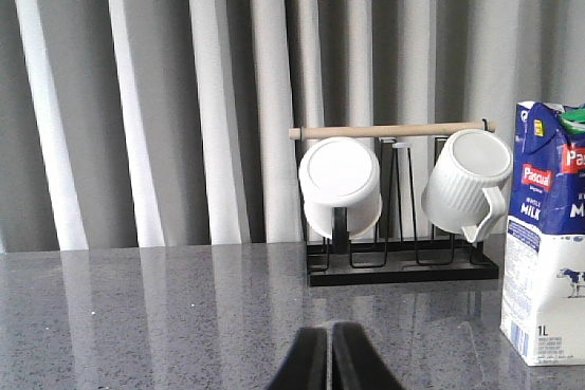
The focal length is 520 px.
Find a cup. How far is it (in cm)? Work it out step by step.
Position in the image: (461, 200)
Edges: (450, 232), (494, 134)
Size in pixels = sqrt((494 - 450)**2 + (232 - 134)**2) = 107 px
True size ~ 11.8 cm
Distance from the camera = focal length * true size / size in pixels = 520 * 11.8 / 107 = 57.3 cm
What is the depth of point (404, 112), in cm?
73.9
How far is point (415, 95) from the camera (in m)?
0.726
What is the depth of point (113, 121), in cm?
76.5
